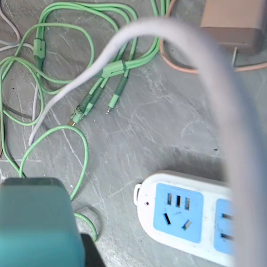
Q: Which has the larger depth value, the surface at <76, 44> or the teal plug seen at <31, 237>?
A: The surface at <76, 44>
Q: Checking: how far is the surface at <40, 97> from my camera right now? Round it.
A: 34 cm
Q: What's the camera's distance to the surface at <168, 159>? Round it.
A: 30 cm
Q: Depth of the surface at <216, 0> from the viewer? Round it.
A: 26 cm
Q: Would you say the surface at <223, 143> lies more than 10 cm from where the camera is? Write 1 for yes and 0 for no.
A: 1
